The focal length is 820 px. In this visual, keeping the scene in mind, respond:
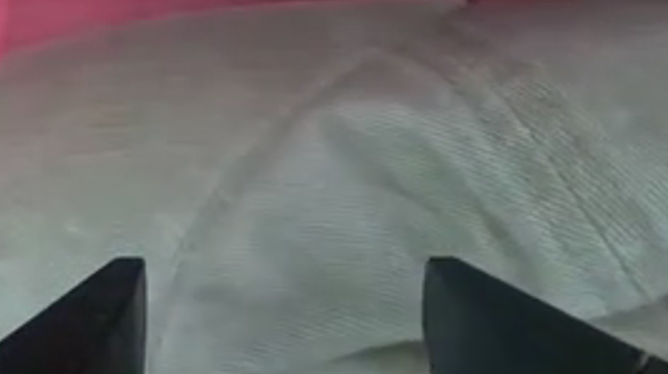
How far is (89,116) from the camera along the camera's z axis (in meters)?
0.145

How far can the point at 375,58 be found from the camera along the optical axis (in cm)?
14.4

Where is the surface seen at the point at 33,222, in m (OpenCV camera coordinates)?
(-0.054, 0.006, 0.141)

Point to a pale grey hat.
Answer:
[410,252]

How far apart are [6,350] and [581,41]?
10.8cm

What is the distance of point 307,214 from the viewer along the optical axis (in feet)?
0.453

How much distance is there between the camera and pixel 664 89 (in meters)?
0.141

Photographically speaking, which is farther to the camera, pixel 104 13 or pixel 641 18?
pixel 104 13

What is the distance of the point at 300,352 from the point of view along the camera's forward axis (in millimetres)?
147

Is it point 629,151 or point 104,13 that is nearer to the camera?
point 629,151

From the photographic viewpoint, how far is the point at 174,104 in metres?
0.145

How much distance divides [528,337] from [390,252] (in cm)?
5.8

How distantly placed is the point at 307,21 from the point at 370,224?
0.042 meters

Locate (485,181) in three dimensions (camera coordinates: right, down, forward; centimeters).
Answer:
(2.4, -0.1, 13.7)

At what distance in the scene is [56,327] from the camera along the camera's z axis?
80 mm

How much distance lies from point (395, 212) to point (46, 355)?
76 millimetres

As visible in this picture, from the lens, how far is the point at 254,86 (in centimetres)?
14.5
